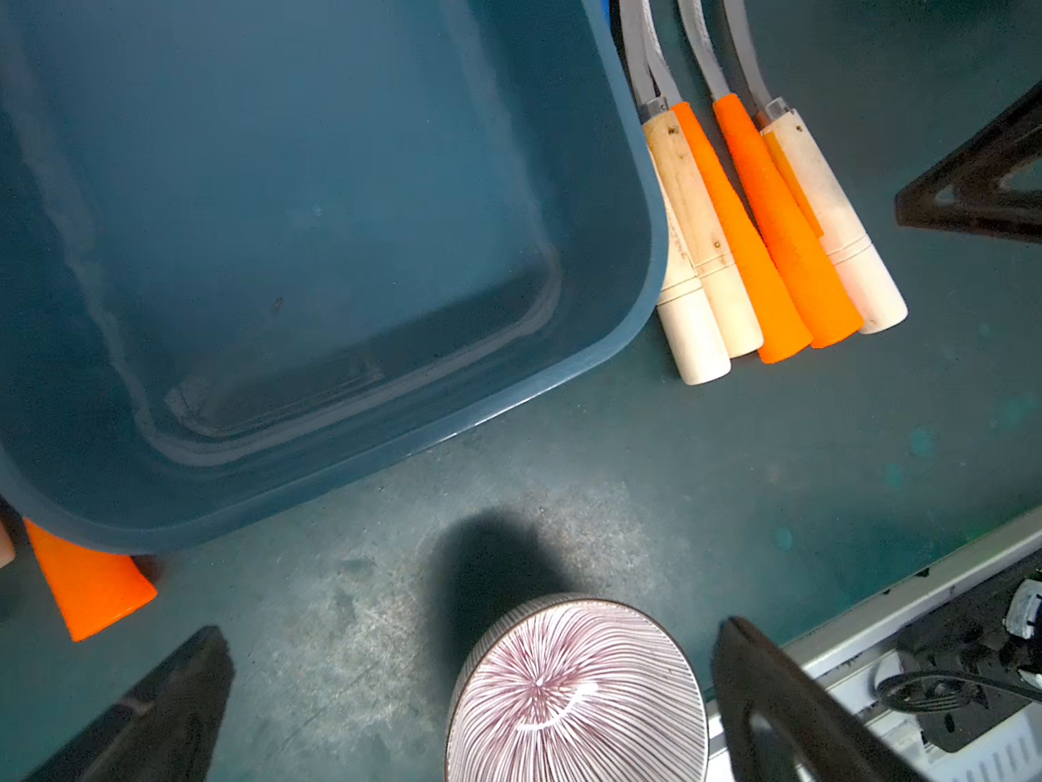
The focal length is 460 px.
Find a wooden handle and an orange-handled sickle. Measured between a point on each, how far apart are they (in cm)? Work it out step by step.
Wooden handle: at (797, 156), depth ≈ 25.1 cm
Orange-handled sickle: at (828, 314), depth ≈ 25.6 cm
Offset across the image ≈ 8.2 cm
Depth offset = 25.6 − 25.1 = 0.5 cm
Total distance = √(offset across the image² + depth offset²) = √(8.2² + 0.5²) = 8.2 cm
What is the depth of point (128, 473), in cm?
18.0
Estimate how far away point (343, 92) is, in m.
0.226
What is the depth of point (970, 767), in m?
0.281
